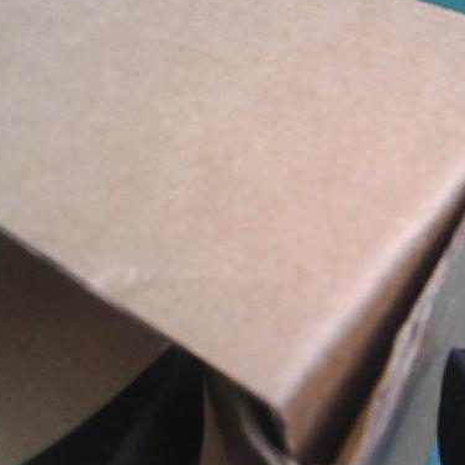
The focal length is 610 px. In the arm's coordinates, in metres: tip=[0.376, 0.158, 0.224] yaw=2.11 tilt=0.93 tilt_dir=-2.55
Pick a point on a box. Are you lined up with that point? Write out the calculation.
Box: at (231, 149)
Where the gripper would land if it went straight down: (322, 390)
Error right in the picture: about -0.013 m
Error up in the picture: about 0.027 m
Picture right, in the arm's axes = (cos(yaw), sin(yaw)) = (cos(2.11), sin(2.11)) = (-0.513, 0.858)
Picture up, in the arm's axes = (-sin(yaw), cos(yaw)) = (-0.858, -0.513)
Move = error right * picture right + error up * picture up = -0.013 * (-0.513, 0.858) + 0.027 * (-0.858, -0.513) = (-0.016, -0.025) m
New position = tip + move = (0.376, 0.158) + (-0.016, -0.025) = (0.360, 0.133) m
Length of the move = sqrt((-0.016)^2 + (-0.025)^2) = 0.030 m
Lined up (within 0.02 m)? 0.030 >= 0.02, so no
